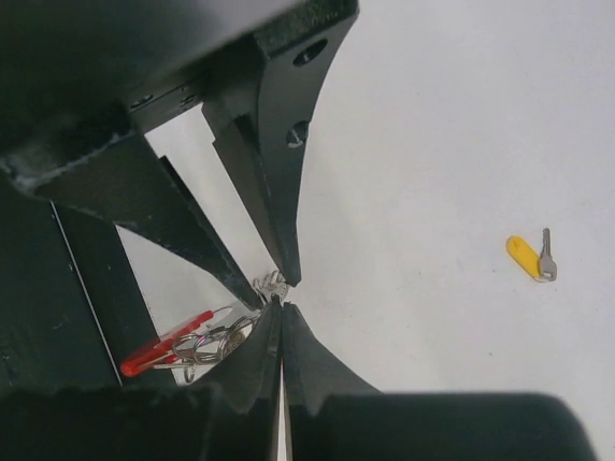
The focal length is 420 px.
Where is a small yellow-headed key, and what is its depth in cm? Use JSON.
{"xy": [518, 249], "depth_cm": 40.2}
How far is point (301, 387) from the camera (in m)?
0.08
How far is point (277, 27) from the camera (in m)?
0.08
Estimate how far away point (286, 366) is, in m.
0.09
